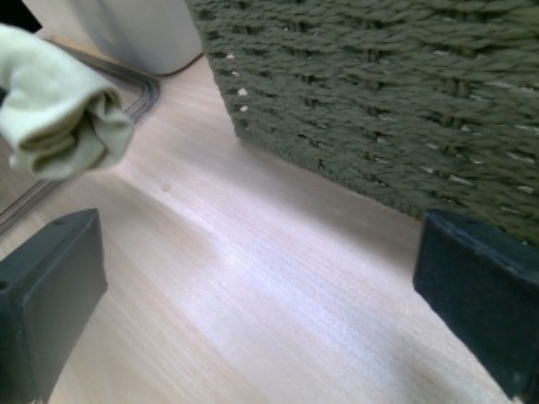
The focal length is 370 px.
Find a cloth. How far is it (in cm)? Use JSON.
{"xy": [64, 125], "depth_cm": 15.6}
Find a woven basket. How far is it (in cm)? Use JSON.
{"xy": [415, 96], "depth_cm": 11.3}
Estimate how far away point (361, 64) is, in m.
0.119
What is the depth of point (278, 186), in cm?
18.7
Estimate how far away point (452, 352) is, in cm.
12.0
